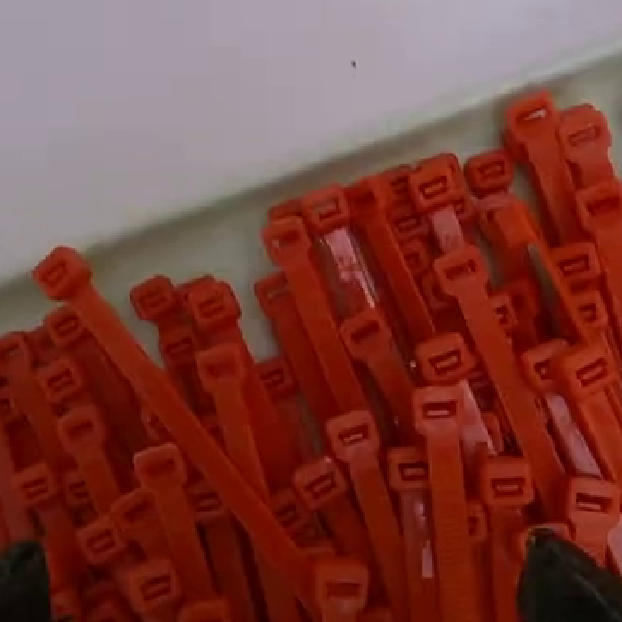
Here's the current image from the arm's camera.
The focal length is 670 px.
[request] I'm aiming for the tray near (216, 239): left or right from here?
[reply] left
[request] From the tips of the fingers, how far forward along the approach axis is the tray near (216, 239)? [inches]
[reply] 2.9 inches
